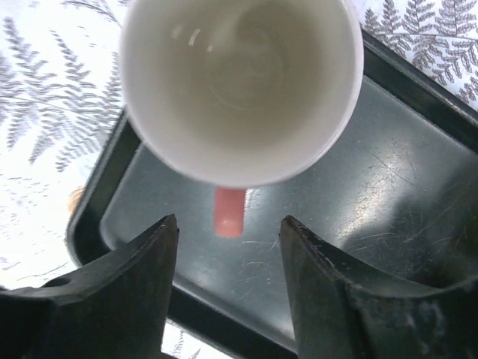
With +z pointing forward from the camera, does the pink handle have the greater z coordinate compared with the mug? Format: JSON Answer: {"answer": "no"}
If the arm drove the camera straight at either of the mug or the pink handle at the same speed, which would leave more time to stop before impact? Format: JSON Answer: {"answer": "the mug"}
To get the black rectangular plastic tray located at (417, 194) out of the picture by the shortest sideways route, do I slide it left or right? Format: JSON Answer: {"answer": "right"}
